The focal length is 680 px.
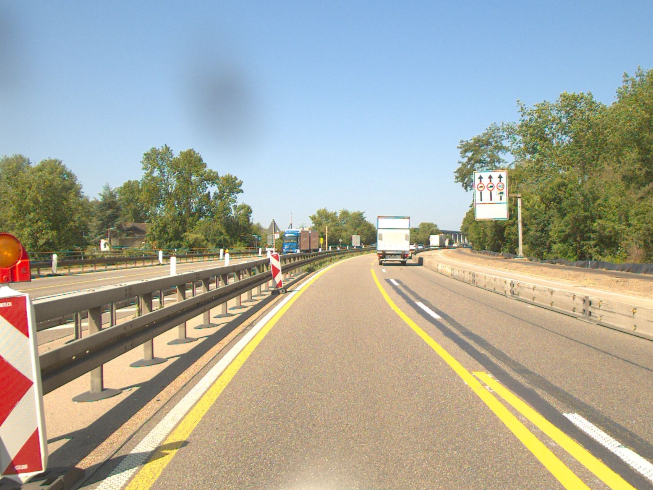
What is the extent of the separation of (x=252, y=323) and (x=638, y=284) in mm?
15797

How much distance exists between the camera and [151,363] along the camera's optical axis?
9055mm

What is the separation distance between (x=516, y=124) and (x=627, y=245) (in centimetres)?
2528

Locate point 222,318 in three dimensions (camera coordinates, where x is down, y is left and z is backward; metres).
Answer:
(1.50, 2.23, -14.59)

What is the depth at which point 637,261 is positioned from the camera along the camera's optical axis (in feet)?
128

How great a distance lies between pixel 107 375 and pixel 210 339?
2.52 meters

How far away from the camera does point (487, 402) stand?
6.84 metres

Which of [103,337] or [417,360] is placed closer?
[103,337]

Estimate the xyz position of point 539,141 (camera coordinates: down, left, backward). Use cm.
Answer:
(-894, -1934, -6097)

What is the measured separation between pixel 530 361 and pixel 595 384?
53.7 inches

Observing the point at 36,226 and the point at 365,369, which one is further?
the point at 36,226

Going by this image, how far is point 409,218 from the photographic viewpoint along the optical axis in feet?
155

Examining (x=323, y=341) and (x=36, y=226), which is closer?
(x=323, y=341)

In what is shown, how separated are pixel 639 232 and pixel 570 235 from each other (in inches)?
522

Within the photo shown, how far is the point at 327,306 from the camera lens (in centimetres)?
1652

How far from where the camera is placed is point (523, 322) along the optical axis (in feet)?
43.6

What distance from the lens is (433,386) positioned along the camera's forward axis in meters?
7.28

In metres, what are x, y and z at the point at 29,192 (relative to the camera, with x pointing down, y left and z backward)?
(-3.87, 22.78, -52.71)

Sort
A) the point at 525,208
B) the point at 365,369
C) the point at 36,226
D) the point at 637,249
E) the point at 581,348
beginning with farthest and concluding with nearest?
the point at 525,208, the point at 36,226, the point at 637,249, the point at 581,348, the point at 365,369

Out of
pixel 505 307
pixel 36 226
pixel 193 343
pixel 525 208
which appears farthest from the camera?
pixel 525 208

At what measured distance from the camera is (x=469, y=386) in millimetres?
7321

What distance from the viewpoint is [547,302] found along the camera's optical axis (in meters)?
16.6

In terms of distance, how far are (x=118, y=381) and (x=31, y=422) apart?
3990mm
